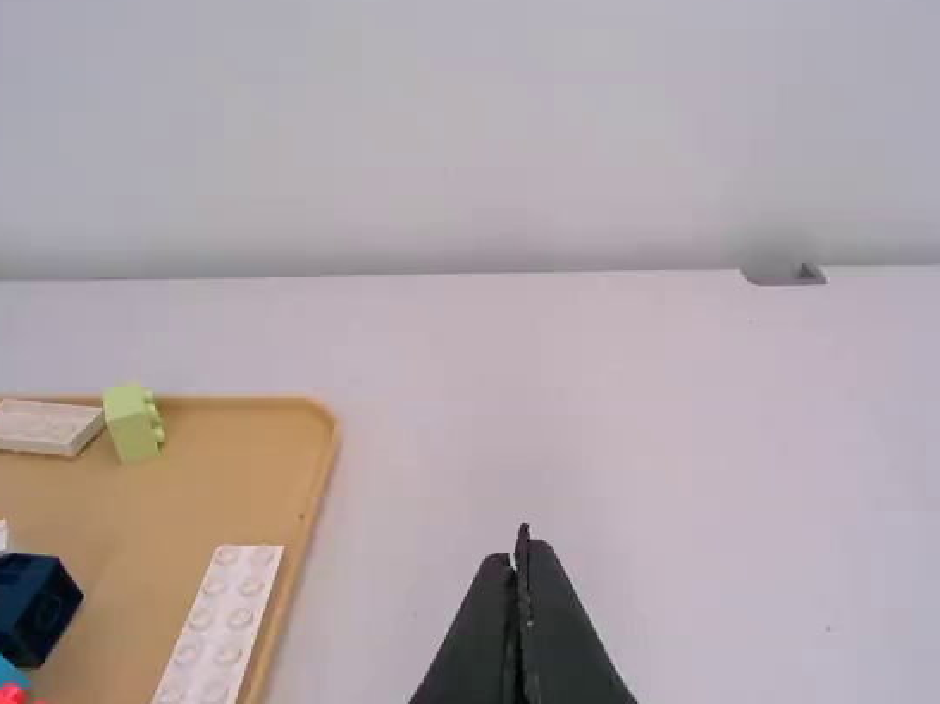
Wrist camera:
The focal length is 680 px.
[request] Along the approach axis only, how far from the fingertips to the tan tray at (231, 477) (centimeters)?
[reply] 22.2 centimeters
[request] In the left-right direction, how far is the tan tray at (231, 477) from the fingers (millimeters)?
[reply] 153 millimeters left
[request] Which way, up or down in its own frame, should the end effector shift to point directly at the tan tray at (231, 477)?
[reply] down
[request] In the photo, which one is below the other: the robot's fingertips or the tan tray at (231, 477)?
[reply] the robot's fingertips
